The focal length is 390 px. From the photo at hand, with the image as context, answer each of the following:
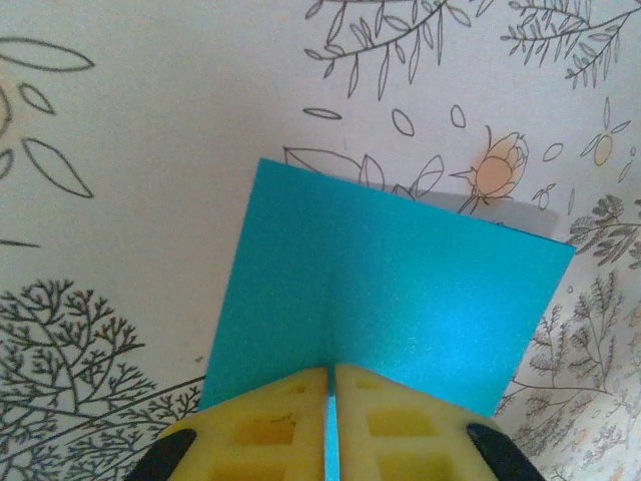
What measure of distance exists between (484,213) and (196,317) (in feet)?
0.247

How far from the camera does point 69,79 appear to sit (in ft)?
0.172

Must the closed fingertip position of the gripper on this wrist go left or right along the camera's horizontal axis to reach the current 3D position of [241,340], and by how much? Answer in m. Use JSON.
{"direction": "left", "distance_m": 0.018}

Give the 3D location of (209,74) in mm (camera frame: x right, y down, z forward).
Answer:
(-18, -26, 60)

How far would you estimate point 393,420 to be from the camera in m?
0.072

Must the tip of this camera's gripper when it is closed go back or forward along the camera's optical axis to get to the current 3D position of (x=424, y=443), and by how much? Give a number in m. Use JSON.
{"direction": "back", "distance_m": 0.035}

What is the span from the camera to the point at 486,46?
0.085 metres

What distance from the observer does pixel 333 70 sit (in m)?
0.070

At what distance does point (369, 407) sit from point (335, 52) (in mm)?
64

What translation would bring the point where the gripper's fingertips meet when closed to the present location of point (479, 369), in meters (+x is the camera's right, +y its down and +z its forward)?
(0.045, 0.004, 0.022)

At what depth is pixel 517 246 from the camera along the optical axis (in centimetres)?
10.5

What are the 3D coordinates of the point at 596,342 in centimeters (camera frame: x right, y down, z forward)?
(11.6, 4.3, 16.4)

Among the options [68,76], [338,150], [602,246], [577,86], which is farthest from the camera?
[602,246]

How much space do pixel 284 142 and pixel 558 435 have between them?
18.9cm

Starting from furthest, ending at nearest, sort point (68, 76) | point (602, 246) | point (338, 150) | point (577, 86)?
point (602, 246), point (577, 86), point (338, 150), point (68, 76)

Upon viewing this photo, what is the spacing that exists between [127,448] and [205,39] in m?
0.075

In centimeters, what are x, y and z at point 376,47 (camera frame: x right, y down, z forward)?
(1.0, -3.6, 7.2)

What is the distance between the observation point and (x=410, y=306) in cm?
9.5

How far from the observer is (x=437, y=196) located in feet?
0.302

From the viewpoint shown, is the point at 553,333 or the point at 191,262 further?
the point at 553,333

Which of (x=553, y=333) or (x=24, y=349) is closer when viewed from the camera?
(x=24, y=349)

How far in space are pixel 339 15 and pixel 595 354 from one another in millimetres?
176

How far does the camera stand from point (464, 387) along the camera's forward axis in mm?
116

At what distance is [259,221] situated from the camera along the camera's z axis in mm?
72

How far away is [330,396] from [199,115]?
0.063 m

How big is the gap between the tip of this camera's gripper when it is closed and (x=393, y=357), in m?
0.017
